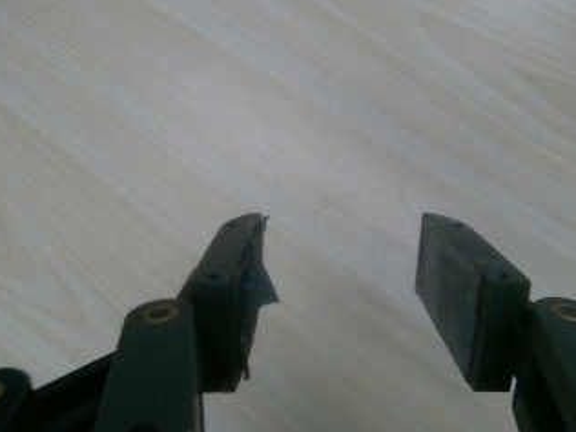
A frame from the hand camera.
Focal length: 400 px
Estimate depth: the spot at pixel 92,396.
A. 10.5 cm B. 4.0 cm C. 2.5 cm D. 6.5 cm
D

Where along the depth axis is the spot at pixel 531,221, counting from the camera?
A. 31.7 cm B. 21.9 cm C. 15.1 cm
C

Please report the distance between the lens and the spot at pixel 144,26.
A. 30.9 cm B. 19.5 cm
B

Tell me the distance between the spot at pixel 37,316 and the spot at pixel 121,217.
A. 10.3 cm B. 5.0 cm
B

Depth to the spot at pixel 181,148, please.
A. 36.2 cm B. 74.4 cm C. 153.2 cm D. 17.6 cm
D

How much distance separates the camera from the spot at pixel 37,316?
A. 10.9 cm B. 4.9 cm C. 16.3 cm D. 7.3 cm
C

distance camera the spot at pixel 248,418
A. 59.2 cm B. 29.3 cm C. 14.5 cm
C

